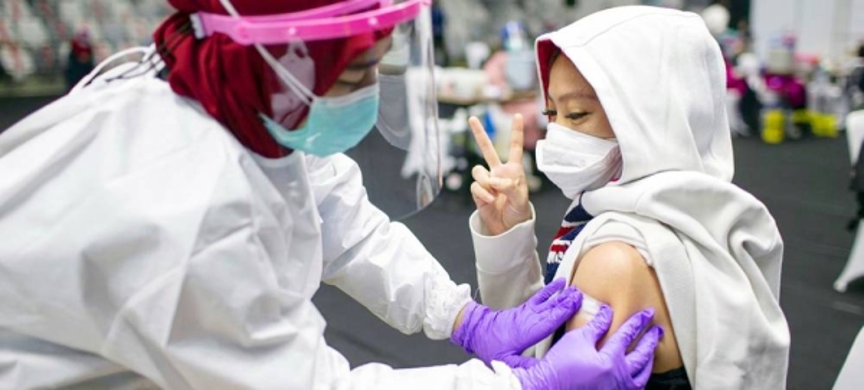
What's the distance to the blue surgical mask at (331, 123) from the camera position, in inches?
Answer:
I'd estimate 54.1in.
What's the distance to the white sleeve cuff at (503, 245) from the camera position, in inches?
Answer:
I'd estimate 65.6in.
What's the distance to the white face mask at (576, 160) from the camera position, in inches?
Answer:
I'd estimate 61.0in.
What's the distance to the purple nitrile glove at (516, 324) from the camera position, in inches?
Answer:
I'd estimate 61.6in.
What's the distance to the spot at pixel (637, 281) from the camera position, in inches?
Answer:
I'd estimate 57.1in.
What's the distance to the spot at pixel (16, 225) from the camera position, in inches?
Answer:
I'd estimate 51.1in.
